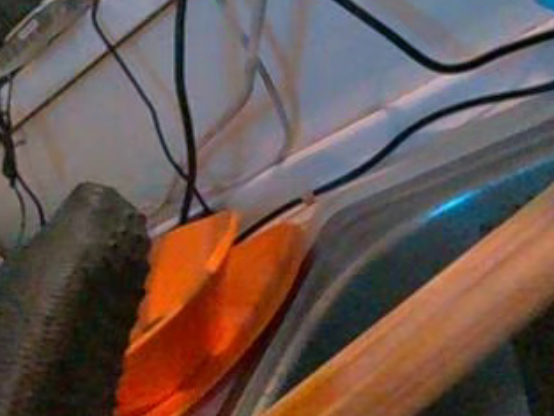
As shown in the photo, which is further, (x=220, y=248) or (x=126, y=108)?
(x=126, y=108)

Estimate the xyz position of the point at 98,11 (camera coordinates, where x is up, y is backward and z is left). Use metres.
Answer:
(0.156, -0.556, 0.142)

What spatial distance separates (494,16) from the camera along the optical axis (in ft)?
1.474

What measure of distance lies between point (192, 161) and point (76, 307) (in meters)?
0.467

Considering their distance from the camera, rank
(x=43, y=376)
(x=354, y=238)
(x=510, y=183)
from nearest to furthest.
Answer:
(x=43, y=376), (x=510, y=183), (x=354, y=238)

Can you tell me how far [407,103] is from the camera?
51.8 centimetres

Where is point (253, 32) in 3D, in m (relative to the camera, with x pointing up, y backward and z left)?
(0.123, -0.491, 0.016)

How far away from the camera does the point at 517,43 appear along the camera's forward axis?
42.9 centimetres

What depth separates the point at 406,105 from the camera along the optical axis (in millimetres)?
519

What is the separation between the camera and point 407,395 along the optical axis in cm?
8.3

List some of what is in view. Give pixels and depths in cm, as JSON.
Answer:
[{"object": "sticks", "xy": [487, 284], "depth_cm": 8.1}]

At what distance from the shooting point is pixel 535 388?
8.8 centimetres

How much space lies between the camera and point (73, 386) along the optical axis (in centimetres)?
7.3

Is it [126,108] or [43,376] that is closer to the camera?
[43,376]

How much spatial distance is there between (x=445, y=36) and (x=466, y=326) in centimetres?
42.0

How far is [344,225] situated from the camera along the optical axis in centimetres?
50.3

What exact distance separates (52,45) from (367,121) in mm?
272

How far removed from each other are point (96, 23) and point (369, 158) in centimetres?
24.1
